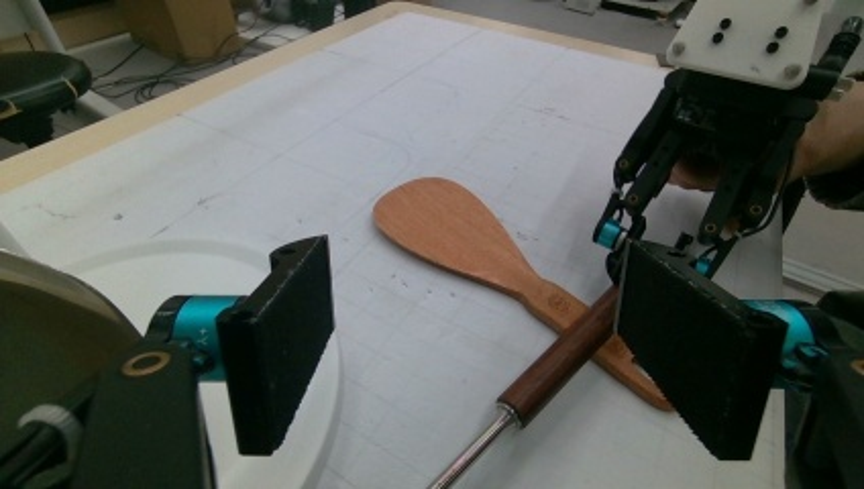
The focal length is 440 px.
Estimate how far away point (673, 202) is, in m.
0.345
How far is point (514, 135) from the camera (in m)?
0.409
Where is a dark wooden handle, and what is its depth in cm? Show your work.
Position in the image: (538, 384)
Edges: (556, 343), (580, 367)
Size in the image = sqrt((580 - 556)^2 + (367 - 343)^2) = 34 px
Real size ≈ 1.6 cm
Distance from the camera = focal length * real size / size in the image = 440 * 1.6 / 34 = 20.7 cm
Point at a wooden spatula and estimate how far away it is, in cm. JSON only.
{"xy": [433, 219], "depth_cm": 30.8}
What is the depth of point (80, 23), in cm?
209.2
